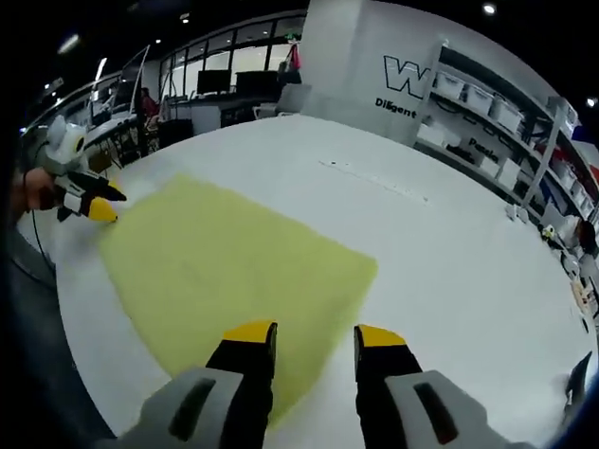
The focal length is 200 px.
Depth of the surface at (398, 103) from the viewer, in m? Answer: 1.934
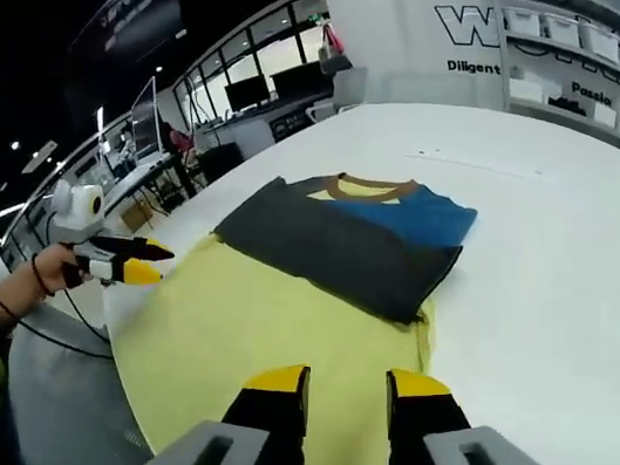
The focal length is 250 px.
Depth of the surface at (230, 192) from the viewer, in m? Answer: 0.515
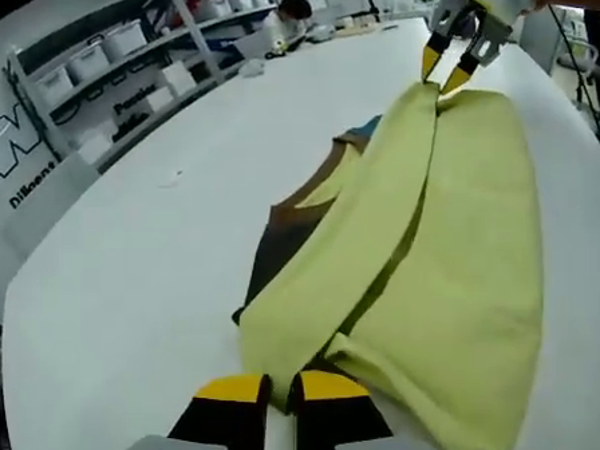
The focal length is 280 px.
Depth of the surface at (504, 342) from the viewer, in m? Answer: 0.104
